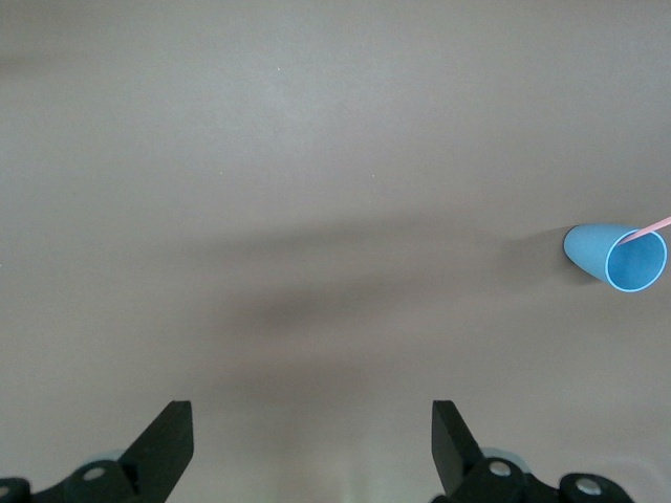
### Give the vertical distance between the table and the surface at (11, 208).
About 0 millimetres

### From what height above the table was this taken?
About 529 millimetres

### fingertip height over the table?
About 388 millimetres

